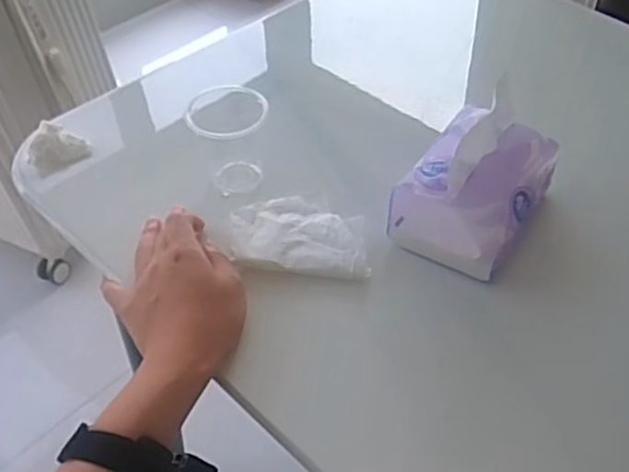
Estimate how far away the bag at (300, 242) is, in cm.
56.3
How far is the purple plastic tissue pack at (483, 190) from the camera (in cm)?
55.3
